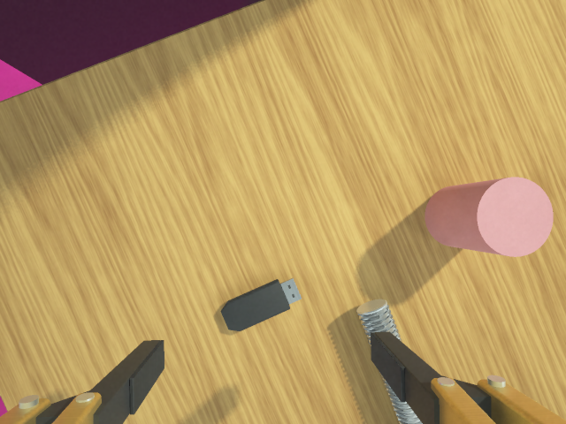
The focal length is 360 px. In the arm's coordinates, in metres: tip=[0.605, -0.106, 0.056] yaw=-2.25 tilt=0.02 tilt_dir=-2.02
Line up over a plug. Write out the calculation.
Plug: pixel (260, 304)
Going straight down, the gripper lands at: (265, 308)
Gap right in the image: about -0.003 m
Gap up in the image: about 0.002 m
Image right, in the arm's axes = (cos(yaw), sin(yaw)) = (cos(-2.25), sin(-2.25)) = (-0.628, -0.778)
Image up, in the arm's axes = (-sin(yaw), cos(yaw)) = (0.778, -0.628)
Move = gap right * image right + gap up * image up = -0.003 * (-0.628, -0.778) + 0.002 * (0.778, -0.628) = (0.003, 0.001) m
New position = tip + move = (0.605, -0.106) + (0.003, 0.001) = (0.608, -0.105) m
Distance to move = sqrt(0.003^2 + 0.001^2) = 0.003 m
Lined up before the move (within 0.02 m)? 0.003 < 0.02, so yes
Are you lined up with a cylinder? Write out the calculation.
Cylinder: pixel (492, 216)
Going straight down, the gripper lands at: (265, 308)
Gap right in the image: about 0.115 m
Gap up in the image: about 0.054 m
Image right, in the arm's axes = (cos(yaw), sin(yaw)) = (cos(-2.25), sin(-2.25)) = (-0.628, -0.778)
Image up, in the arm's axes = (-sin(yaw), cos(yaw)) = (0.778, -0.628)
Move = gap right * image right + gap up * image up = 0.115 * (-0.628, -0.778) + 0.054 * (0.778, -0.628) = (-0.030, -0.123) m
New position = tip + move = (0.605, -0.106) + (-0.030, -0.123) = (0.575, -0.229) m
Distance to move = sqrt((-0.030)^2 + (-0.123)^2) = 0.127 m
Lined up (within 0.02 m)? 0.127 >= 0.02, so no
